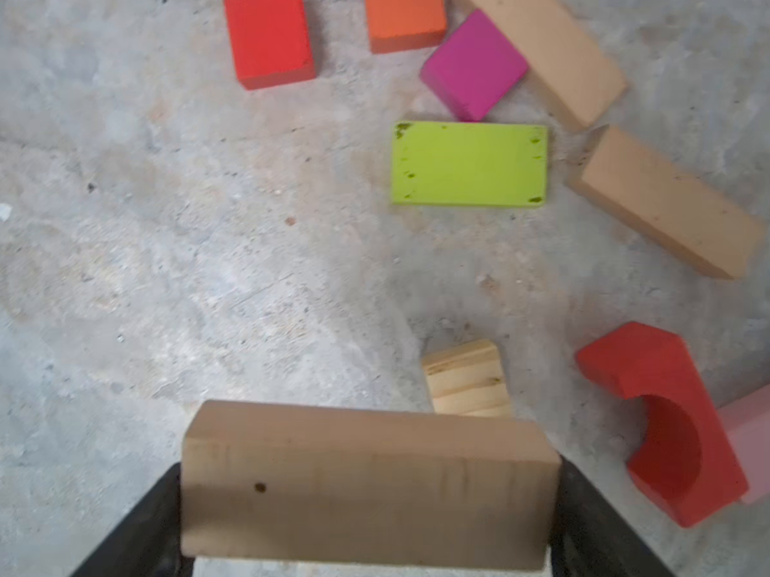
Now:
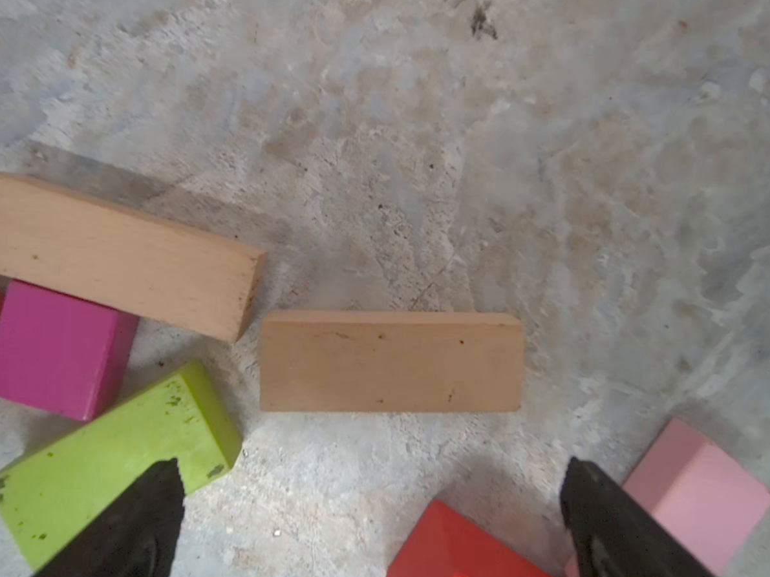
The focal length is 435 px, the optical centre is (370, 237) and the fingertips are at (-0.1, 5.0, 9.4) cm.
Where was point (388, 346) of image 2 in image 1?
[677, 186]
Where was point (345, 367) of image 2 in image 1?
[647, 183]
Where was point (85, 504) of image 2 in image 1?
[448, 171]
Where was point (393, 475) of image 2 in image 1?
[611, 289]
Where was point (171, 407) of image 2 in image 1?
[530, 142]
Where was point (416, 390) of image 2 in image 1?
[679, 224]
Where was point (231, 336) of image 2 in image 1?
[586, 123]
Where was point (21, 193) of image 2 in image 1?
out of view
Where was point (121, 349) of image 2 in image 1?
[503, 94]
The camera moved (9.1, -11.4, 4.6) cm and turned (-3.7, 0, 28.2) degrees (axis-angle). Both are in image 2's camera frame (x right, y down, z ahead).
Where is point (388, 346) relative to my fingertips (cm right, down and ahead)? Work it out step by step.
Same point in image 1: (677, 186)
Lens distortion: small
With the camera's turn undone = (677, 186) rotated by (3.7, 0, -28.2) degrees = (615, 16)
Parallax in y = 16 - 346 = -330 px
Pixels from centre = 16 - 237 = -221 px
Depth = (focal length · move down - pixels from centre · move ahead) / parallax = (435 · (-11.4) - (-221) · 4.6) / (-330) = (-4959 - (-1016.6)) / (-330) = -3942.4 / (-330) = 11.9 cm
Right of the camera ≈ 0.5 cm
Down from the camera ≈ 2.8 cm
Offset = (right, down, depth) - fingertips = (0.5, 2.8, 11.9) - (-0.1, 5.0, 9.4) = (0.6, -2.2, 2.5) cm
Would the fingertips close on that exact spot? no
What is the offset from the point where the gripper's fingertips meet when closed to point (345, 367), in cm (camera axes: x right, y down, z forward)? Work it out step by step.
Same point in image 1: (647, 183)
Lens distortion: small
With the camera's turn undone = (647, 183) rotated by (3.7, 0, -28.2) degrees = (586, 28)
Parallax in y = 28 - 367 = -339 px
Pixels from centre = 28 - 237 = -209 px
Depth = (focal length · move down - pixels from centre · move ahead) / parallax = (435 · (-11.4) - (-209) · 4.6) / (-339) = (-4959 - (-961.4)) / (-339) = -3997.6 / (-339) = 11.8 cm
Right of the camera ≈ -0.7 cm
Down from the camera ≈ 3.3 cm
Offset = (right, down, depth) - fingertips = (-0.7, 3.3, 11.8) - (-0.1, 5.0, 9.4) = (-0.6, -1.7, 2.4) cm
Would the fingertips close on that exact spot? no
